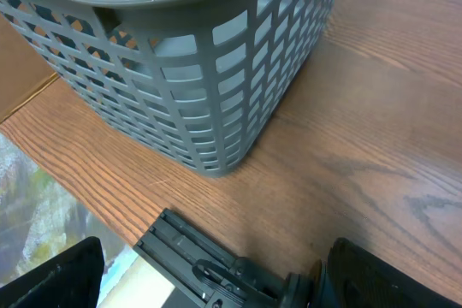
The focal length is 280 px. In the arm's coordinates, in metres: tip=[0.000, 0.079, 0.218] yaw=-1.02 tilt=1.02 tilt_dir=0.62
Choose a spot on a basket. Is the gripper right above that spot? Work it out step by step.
Basket: at (181, 67)
Where the gripper would land: (235, 303)
Offset right in the image ≈ -0.022 m
Offset up in the image ≈ 0.118 m
Image right, in the arm's axes = (cos(yaw), sin(yaw)) = (cos(-1.02), sin(-1.02)) = (0.523, -0.852)
Image up, in the arm's axes = (-sin(yaw), cos(yaw)) = (0.852, 0.523)
Move = offset right × image right + offset up × image up = -0.022 × (0.523, -0.852) + 0.118 × (0.852, 0.523) = (0.089, 0.080) m
Goal = tip + move = (0.000, 0.079) + (0.089, 0.080) = (0.089, 0.159) m
Distance to move = √(0.089² + 0.080²) = 0.120 m
Lined up (within 0.02 m)? 0.120 ≥ 0.02, so no
